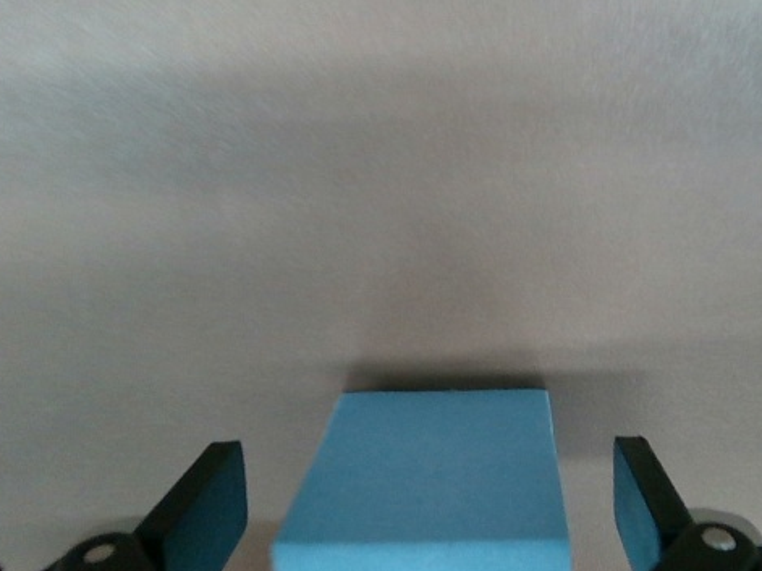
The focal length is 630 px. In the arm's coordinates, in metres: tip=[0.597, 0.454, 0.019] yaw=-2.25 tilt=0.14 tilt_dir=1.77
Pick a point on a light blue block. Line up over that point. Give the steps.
Light blue block: pixel (427, 511)
Spot straight below the gripper: (430, 450)
Error right in the image ≈ 0.005 m
Error up in the image ≈ 0.009 m, ignoring height (the point only appears below the landing spot because of the viewpoint)
Image right, in the arm's axes = (cos(yaw), sin(yaw)) = (cos(-2.25), sin(-2.25)) = (-0.628, -0.778)
Image up, in the arm's axes = (-sin(yaw), cos(yaw)) = (0.778, -0.628)
Move = error right × image right + error up × image up = 0.005 × (-0.628, -0.778) + 0.009 × (0.778, -0.628) = (0.004, -0.010) m
New position = tip + move = (0.597, 0.454) + (0.004, -0.010) = (0.601, 0.444) m
Distance to move = √(0.004² + (-0.010)²) = 0.011 m
Lined up before moving (within 0.02 m)? 0.011 < 0.02, so yes
